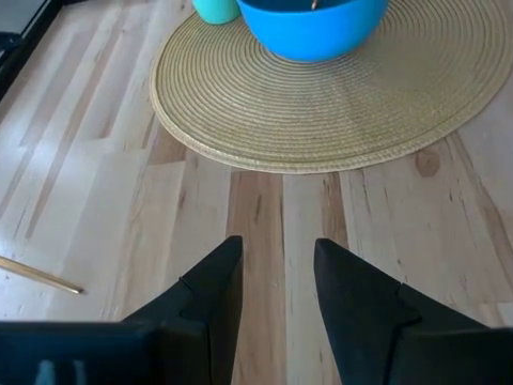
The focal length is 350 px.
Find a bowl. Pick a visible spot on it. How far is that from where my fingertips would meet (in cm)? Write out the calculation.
Where the fingertips would meet: at (285, 257), depth ≈ 11.0 cm
Bowl: at (307, 35), depth ≈ 30.5 cm
Forward = object depth - fingertip depth = 30.5 - 11.0 = 19.5 cm
Right of the fingertips ≈ 3.7 cm
Down from the fingertips ≈ -16.1 cm
Straight-line distance = sqrt(forward^2 + right^2 + down^2) = sqrt(19.5^2 + 3.7^2 + (-16.1)^2) = 25.6 cm
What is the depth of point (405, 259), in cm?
22.3
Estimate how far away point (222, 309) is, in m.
0.067
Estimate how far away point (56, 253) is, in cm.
28.6
